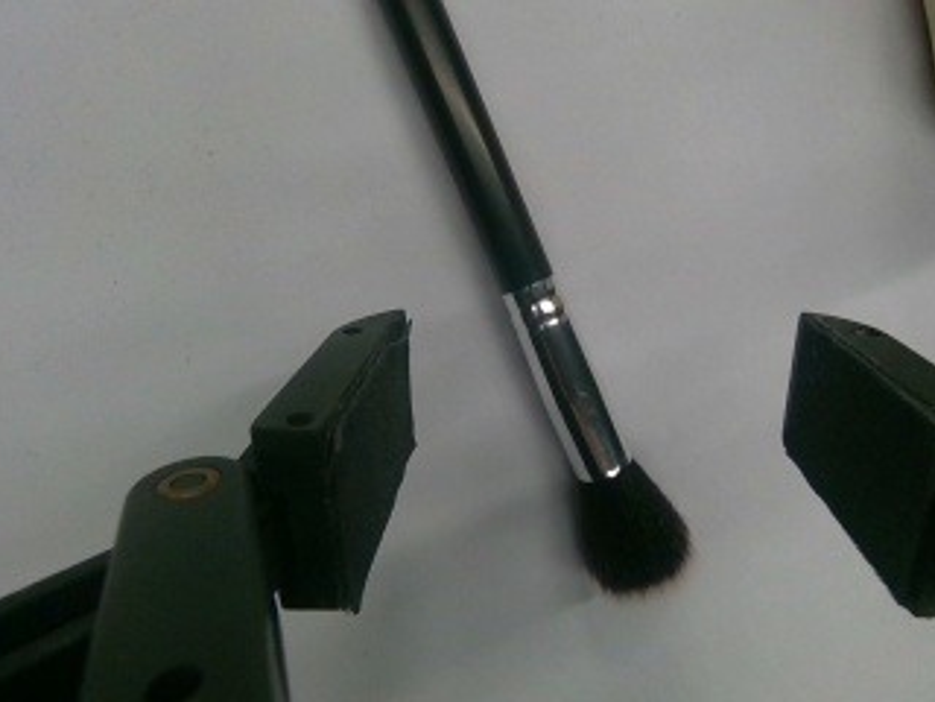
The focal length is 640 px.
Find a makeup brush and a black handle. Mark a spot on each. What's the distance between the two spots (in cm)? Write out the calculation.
Makeup brush: at (629, 525), depth ≈ 14.2 cm
Black handle: at (422, 30), depth ≈ 12.2 cm
Offset in the image plane ≈ 11.0 cm
Depth offset = 14.2 - 12.2 = 2.0 cm
Total distance = √(offset in the image plane² + depth offset²) = √(11.0² + 2.0²) = 11.2 cm
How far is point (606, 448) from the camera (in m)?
0.141
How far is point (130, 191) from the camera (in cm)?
12.0
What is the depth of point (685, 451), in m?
0.163
